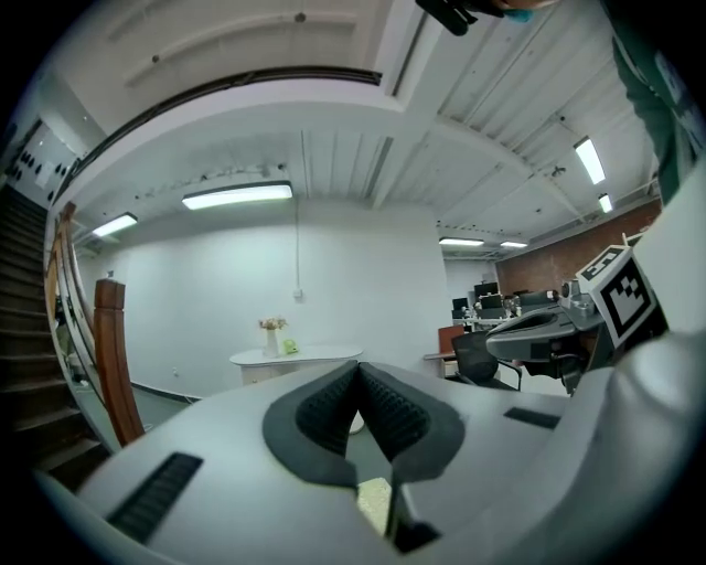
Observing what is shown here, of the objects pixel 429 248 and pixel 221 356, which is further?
pixel 429 248

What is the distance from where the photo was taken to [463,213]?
2.822m

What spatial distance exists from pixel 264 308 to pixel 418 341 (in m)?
1.914

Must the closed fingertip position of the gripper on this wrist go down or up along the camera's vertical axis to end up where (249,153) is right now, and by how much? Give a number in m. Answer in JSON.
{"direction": "up", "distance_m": 1.304}

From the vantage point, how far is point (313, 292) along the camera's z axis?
6.080ft

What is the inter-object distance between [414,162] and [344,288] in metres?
1.732

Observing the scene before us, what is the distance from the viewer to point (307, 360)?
122.6 centimetres

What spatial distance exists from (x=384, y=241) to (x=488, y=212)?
8.095ft

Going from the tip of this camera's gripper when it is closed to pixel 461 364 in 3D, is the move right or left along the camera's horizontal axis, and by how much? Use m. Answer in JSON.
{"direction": "right", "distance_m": 1.056}

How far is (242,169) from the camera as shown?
1.386 metres

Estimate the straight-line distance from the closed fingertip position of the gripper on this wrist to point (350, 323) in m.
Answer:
1.811

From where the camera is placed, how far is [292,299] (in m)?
1.796

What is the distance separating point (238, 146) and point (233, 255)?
1215 mm

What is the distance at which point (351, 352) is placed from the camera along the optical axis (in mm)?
1344

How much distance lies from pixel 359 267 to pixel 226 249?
167.4 centimetres

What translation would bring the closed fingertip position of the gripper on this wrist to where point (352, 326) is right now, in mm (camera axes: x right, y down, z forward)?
(-45, 469, 1755)

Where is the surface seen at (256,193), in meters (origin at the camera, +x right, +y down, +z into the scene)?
(-0.948, -0.833, 1.347)

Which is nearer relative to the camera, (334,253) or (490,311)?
(334,253)

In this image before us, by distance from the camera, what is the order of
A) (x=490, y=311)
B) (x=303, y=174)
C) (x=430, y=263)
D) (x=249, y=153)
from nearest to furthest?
(x=249, y=153)
(x=303, y=174)
(x=430, y=263)
(x=490, y=311)

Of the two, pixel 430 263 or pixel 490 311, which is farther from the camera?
pixel 490 311

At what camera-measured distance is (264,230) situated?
187.9 cm

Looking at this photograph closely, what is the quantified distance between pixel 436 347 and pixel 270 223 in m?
2.704

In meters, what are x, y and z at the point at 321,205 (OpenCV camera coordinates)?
(-0.455, -1.000, 2.084)

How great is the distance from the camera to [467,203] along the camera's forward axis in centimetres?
246.0

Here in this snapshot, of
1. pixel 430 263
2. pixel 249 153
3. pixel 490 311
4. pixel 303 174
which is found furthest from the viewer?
pixel 490 311

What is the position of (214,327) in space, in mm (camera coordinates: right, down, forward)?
(-1641, 543, 1558)

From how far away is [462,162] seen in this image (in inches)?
62.20
